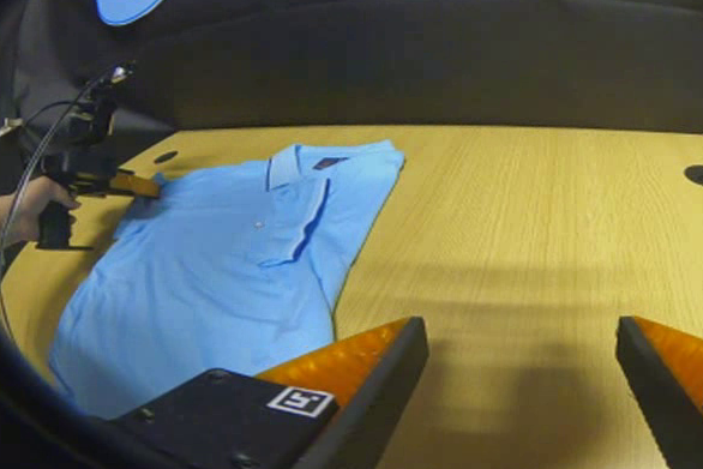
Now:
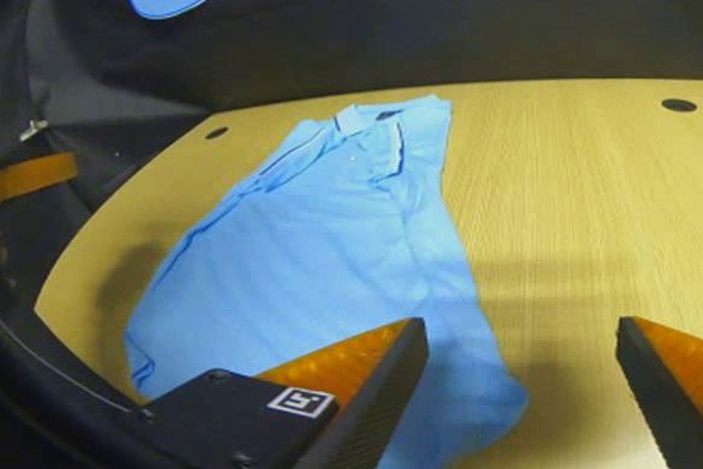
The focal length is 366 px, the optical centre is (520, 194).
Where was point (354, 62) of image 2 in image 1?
[310, 89]
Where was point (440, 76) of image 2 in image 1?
[410, 114]
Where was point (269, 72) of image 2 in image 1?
[229, 92]
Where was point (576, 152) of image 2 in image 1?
[549, 254]
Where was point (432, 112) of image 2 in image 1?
[379, 164]
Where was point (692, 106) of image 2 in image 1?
out of view
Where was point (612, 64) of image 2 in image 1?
[626, 110]
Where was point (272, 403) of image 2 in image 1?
on the gripper
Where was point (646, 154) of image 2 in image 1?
[654, 261]
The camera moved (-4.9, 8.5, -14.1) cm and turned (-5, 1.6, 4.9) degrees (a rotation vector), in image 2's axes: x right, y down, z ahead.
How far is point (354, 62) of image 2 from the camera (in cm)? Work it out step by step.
In image 1: (310, 89)
Lens distortion: too large to triangulate
Depth ≈ 60.2 cm
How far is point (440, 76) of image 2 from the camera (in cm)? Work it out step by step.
In image 1: (410, 114)
Lens distortion: too large to triangulate
Depth ≈ 64.8 cm
